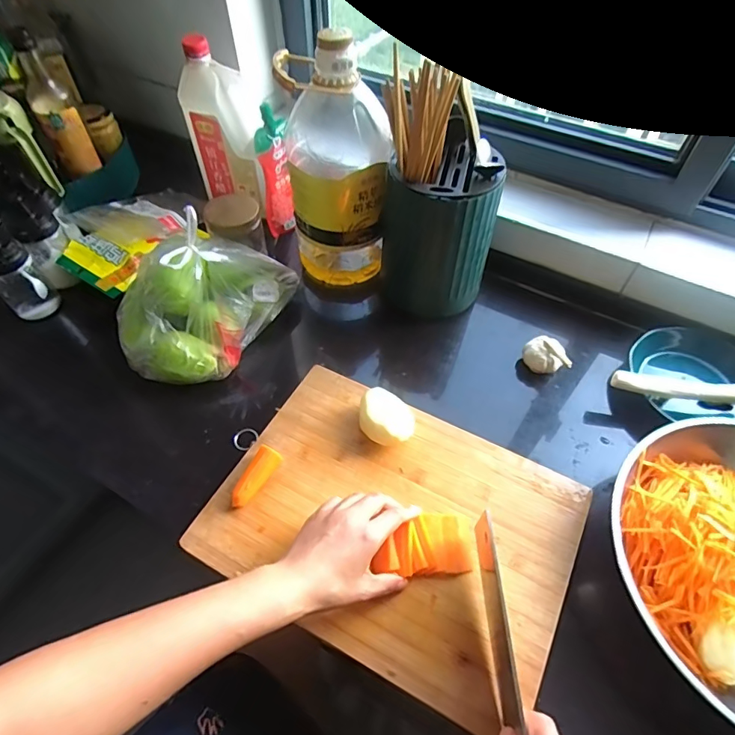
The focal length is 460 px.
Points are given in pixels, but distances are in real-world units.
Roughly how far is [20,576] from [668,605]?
1.179 meters

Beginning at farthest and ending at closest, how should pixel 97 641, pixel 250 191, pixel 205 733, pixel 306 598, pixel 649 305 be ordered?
pixel 250 191, pixel 649 305, pixel 205 733, pixel 306 598, pixel 97 641

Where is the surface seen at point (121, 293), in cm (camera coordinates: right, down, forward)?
(-34.8, -10.5, 65.6)

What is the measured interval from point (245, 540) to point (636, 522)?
1.338 ft

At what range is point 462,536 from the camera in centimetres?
49.2

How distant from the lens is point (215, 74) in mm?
695

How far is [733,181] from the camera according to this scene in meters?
0.660

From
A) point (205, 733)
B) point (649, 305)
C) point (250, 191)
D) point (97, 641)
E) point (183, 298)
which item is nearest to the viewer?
point (97, 641)

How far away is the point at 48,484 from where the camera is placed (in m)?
0.982

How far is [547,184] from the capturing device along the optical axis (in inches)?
30.46

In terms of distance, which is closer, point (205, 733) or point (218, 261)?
point (205, 733)

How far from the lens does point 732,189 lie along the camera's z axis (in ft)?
2.182

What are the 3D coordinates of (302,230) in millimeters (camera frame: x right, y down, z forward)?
(-98, -208, 703)

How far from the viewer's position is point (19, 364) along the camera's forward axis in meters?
0.828

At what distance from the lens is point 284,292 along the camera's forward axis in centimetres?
67.7

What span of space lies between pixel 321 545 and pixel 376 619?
0.101 metres

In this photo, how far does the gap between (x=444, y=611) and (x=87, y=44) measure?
1202 millimetres

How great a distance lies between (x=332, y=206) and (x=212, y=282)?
191mm

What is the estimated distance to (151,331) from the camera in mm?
592

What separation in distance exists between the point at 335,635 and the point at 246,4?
904 millimetres

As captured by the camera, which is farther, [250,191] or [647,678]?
[250,191]

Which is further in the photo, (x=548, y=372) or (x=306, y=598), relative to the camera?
(x=548, y=372)

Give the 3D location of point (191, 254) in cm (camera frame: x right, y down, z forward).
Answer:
(-21.1, -13.5, 55.6)
